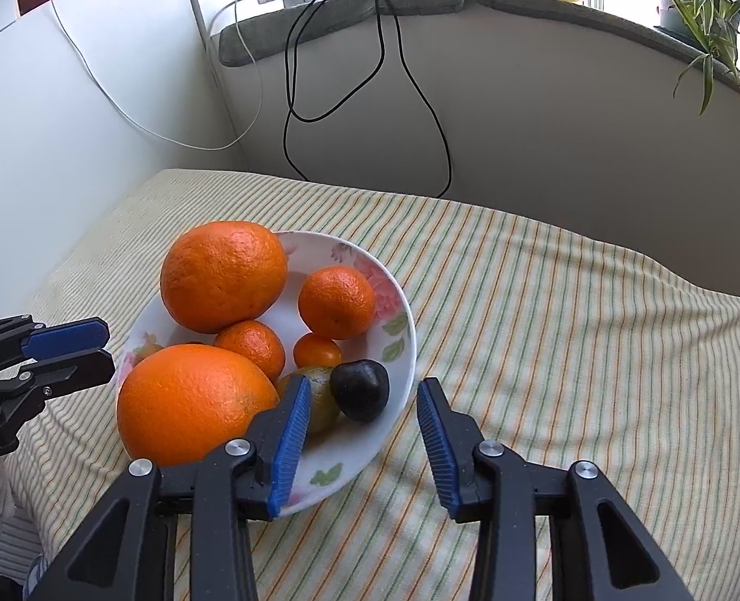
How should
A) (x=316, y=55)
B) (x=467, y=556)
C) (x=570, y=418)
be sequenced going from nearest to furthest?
(x=467, y=556)
(x=570, y=418)
(x=316, y=55)

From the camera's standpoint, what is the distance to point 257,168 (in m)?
0.580

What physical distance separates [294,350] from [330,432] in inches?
1.87

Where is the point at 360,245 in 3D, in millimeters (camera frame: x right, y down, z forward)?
(-7, -41, 240)

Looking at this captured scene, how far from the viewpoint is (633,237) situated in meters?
0.339

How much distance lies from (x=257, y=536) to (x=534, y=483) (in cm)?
12.7

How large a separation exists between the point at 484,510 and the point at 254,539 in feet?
0.384

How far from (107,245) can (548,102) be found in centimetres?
56.2

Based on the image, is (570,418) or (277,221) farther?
(277,221)

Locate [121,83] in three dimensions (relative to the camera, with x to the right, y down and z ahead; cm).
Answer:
(-37.7, -33.5, 31.2)

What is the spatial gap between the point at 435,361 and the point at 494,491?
0.365 feet

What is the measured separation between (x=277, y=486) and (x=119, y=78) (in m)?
0.578

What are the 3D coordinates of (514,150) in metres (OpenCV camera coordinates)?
(0.183, -0.187, 0.355)

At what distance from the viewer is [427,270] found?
21.7 cm

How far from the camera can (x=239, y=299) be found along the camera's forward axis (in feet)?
0.483

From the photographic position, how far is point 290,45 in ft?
1.149

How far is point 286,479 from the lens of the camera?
0.244 ft

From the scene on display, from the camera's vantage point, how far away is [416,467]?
0.453 feet

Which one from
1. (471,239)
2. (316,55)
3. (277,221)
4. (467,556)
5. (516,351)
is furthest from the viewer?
(316,55)

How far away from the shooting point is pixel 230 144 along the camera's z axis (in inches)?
21.78

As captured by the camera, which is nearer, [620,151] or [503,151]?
[620,151]

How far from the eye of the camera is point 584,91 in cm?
25.3

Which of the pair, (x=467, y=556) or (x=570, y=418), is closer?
(x=467, y=556)
